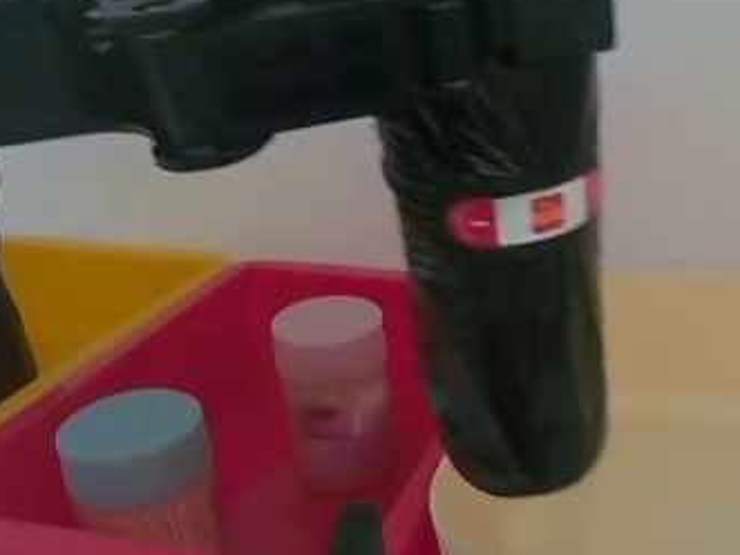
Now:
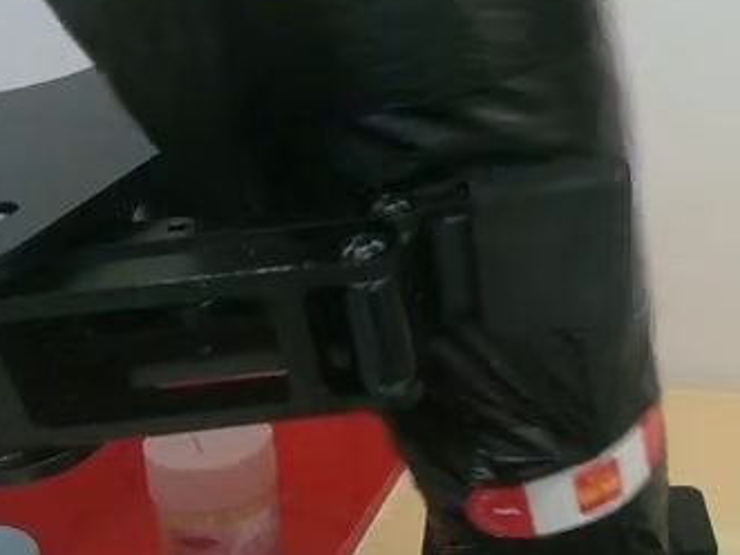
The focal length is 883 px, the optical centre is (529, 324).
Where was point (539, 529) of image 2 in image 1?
moved
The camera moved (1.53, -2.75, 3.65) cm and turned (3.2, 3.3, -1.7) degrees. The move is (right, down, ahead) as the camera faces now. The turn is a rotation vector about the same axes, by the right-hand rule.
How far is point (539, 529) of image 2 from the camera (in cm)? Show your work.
Match in image 1: it moved, so can't triangulate
Depth by eye ≈ 12.4 cm
